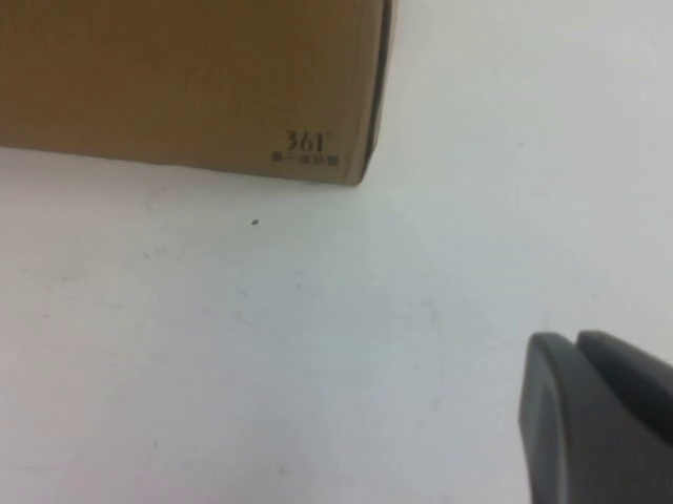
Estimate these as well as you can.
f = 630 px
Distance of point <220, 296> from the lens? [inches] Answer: 11.2 inches.
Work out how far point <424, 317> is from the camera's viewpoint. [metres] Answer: 0.281 metres.
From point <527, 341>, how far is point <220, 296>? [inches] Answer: 5.4 inches.
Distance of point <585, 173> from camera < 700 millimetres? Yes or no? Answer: Yes.
